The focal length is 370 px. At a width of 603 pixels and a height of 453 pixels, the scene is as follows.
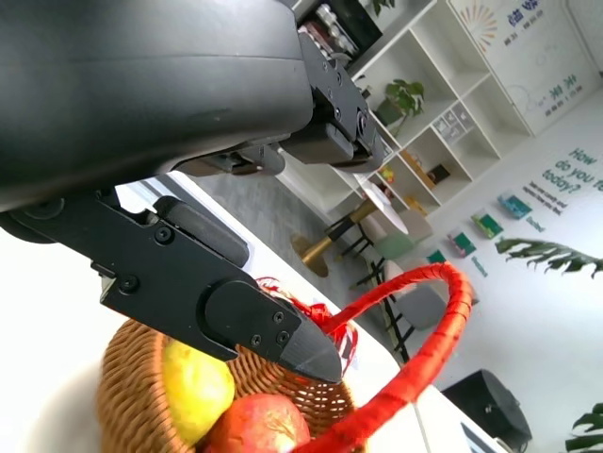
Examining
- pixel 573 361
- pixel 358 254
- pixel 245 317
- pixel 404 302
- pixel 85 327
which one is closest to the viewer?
pixel 245 317

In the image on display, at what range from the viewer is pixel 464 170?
355.2cm

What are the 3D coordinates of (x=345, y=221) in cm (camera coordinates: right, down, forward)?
(29.7, -4.2, 289.3)

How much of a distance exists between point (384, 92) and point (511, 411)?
8.597 feet

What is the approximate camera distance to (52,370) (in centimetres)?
23.8

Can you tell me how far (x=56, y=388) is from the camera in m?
0.23

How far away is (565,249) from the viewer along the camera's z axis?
5.364ft

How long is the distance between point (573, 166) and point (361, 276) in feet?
6.38

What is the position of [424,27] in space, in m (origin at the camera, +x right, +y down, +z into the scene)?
(0.975, -1.649, 3.073)

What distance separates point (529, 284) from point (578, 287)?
0.30 metres

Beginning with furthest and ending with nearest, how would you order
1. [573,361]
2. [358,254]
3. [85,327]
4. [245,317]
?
[358,254]
[573,361]
[85,327]
[245,317]

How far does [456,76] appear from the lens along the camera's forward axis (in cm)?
329.1

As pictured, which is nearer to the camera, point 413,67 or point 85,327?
point 85,327

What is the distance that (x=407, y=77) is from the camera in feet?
10.87

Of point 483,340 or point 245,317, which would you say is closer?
point 245,317

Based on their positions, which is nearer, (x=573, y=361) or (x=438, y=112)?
(x=573, y=361)

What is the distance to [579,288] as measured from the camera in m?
2.34

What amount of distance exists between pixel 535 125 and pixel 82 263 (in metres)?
3.87

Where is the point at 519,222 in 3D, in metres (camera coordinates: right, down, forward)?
(1.698, -0.036, 2.962)

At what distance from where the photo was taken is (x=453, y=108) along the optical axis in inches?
130.32

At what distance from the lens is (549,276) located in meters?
2.53

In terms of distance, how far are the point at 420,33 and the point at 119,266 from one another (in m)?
3.56

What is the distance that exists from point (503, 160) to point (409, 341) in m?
1.88
